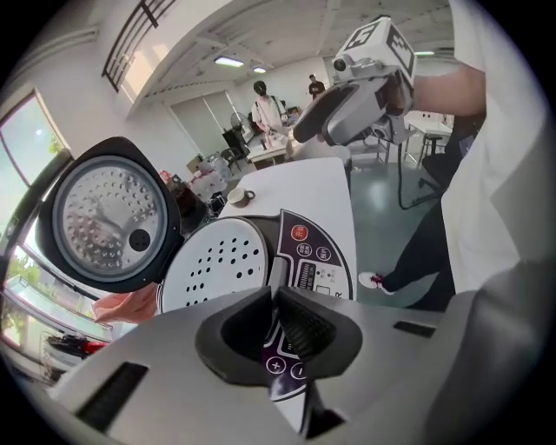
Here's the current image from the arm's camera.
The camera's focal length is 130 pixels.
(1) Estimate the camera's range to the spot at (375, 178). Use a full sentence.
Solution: The camera sees the spot at (375, 178) at a depth of 59.7 inches.
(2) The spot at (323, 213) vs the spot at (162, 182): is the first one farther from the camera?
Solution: Yes.
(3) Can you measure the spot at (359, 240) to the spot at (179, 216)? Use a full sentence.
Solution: The Euclidean distance from the spot at (359, 240) to the spot at (179, 216) measures 55.7 inches.
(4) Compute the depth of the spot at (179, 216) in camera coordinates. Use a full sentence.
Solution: From the lens, the spot at (179, 216) is about 11.2 inches away.
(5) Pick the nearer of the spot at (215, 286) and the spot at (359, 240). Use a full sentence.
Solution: Between the spot at (215, 286) and the spot at (359, 240), the one that comes first in depth is the spot at (215, 286).
